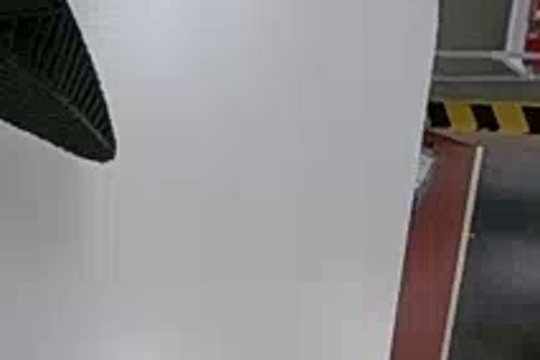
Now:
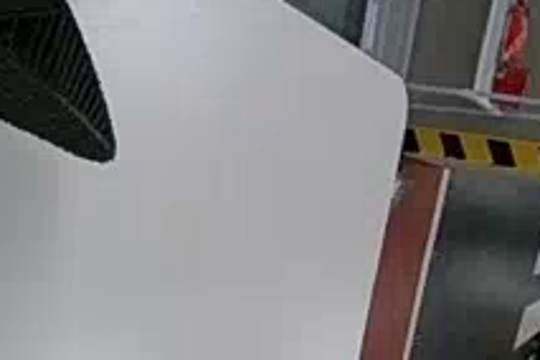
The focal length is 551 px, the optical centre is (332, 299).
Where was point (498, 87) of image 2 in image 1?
[531, 47]
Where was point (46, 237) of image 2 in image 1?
hidden
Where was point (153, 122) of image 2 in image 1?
out of view
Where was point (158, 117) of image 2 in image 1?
out of view
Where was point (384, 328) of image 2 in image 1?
[422, 314]
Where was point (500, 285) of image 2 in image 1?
out of view
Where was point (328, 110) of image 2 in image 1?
out of view
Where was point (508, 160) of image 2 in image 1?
out of view
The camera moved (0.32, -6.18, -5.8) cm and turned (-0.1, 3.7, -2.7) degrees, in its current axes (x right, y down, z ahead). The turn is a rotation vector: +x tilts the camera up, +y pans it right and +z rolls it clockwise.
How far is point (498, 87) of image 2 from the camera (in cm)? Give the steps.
Same point in image 1: (531, 47)
Lens distortion: small
Without the rotation = (531, 47) rotated by (0.1, -3.7, 2.7) degrees = (503, 60)
Shift in y = 60 - 87 = -27 px
Pixels from centre = 60 - 299 = -239 px
Depth = (focal length * move down - pixels from centre * move ahead) / shift = (551 * (-6.18) - (-239) * (-5.8)) / (-27) = (-3405.18 - 1386.2) / (-27) = -4791.38 / (-27) = 177.5 cm
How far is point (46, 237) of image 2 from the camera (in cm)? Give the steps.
Same point in image 1: hidden, so can't triangulate
Depth by eye: about 25.5 cm
